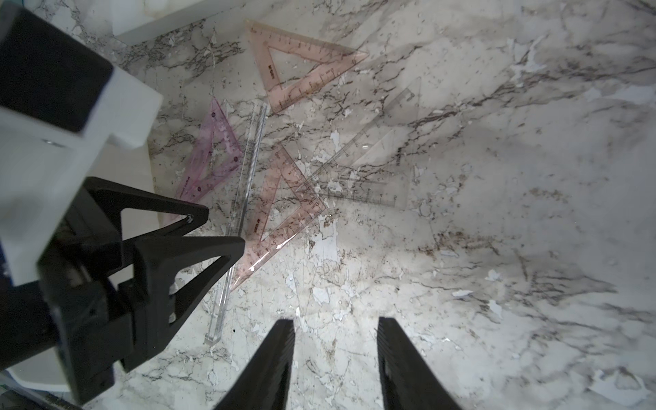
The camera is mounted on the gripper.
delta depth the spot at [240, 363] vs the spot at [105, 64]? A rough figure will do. roughly 130 mm
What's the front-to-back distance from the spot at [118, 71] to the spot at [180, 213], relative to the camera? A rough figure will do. roughly 83 mm
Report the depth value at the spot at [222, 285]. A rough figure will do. roughly 208 mm
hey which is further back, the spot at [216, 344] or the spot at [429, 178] the spot at [216, 344]
